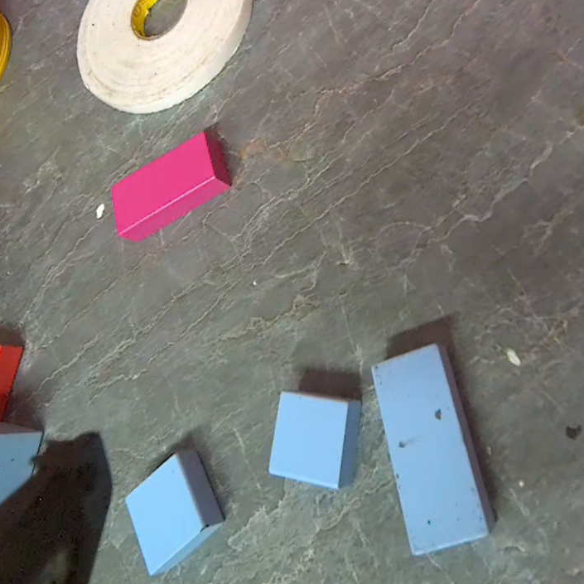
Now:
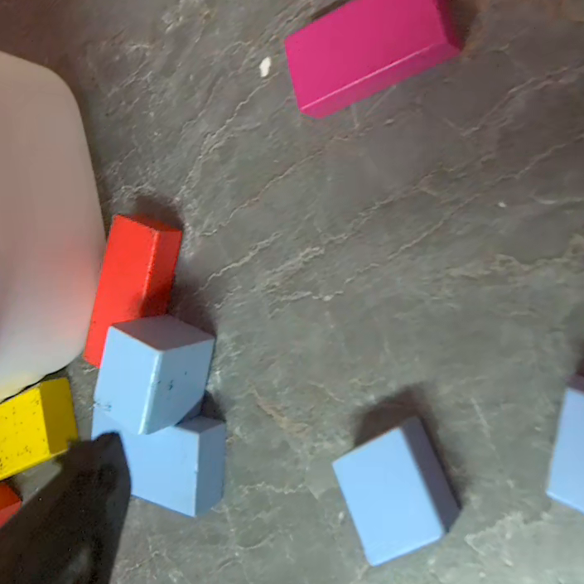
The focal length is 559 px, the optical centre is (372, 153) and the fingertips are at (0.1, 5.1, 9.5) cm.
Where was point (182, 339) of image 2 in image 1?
[12, 430]
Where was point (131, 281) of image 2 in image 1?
out of view
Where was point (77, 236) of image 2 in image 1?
out of view
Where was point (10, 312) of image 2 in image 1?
out of view
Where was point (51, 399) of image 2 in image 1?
out of view
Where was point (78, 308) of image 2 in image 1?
out of view
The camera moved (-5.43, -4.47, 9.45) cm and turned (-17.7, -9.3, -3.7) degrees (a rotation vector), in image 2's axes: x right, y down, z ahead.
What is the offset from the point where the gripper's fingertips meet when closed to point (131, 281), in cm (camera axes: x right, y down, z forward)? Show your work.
In image 1: out of view, so can't triangulate
Estimated depth: about 23.4 cm
Right of the camera: about -10.1 cm
Down from the camera: about 5.0 cm
From the fingertips = (right, down, depth) - fingertips = (-10.1, 5.0, 23.4) - (0.1, 5.1, 9.5) = (-10.2, -0.1, 13.9) cm
Between the fingers? no
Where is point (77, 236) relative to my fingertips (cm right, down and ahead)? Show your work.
In image 1: out of view, so can't triangulate
Estimated depth: about 23.8 cm
Right of the camera: about -12.6 cm
Down from the camera: about 3.3 cm
From the fingertips = (right, down, depth) - fingertips = (-12.6, 3.3, 23.8) - (0.1, 5.1, 9.5) = (-12.7, -1.8, 14.3) cm
Between the fingers? no
